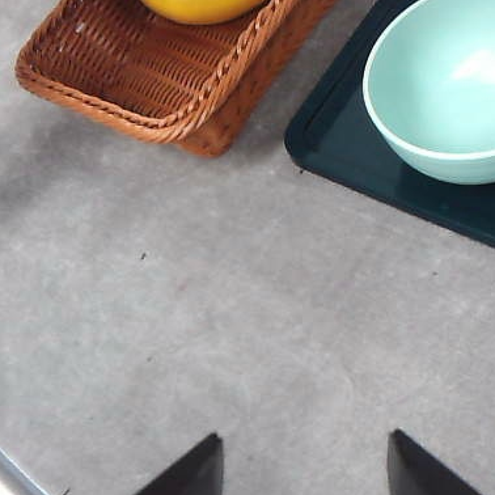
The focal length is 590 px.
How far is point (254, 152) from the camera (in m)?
0.41
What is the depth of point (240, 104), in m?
0.40
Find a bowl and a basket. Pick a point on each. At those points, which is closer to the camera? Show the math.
Bowl: at (479, 85), depth ≈ 36.0 cm
Basket: at (163, 81), depth ≈ 45.3 cm
Depths: 36.0 < 45.3
Answer: bowl
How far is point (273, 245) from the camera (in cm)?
37.3
